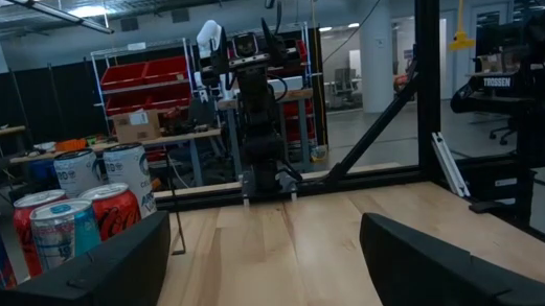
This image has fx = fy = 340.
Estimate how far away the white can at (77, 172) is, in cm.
45.0
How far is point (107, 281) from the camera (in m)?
0.06
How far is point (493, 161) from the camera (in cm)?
76.2
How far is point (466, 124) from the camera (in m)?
4.50
